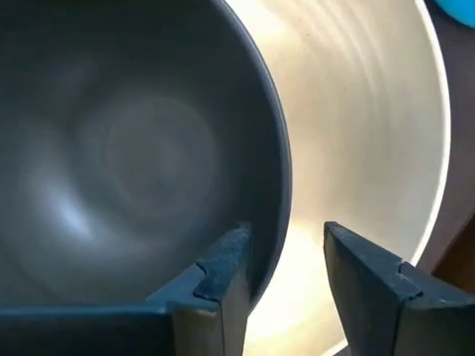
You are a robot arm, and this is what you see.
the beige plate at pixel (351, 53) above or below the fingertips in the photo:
above
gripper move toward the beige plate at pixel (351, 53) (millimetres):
right 29, then up 58, then forward 58
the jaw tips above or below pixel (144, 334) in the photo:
above
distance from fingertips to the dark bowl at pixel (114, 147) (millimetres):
103
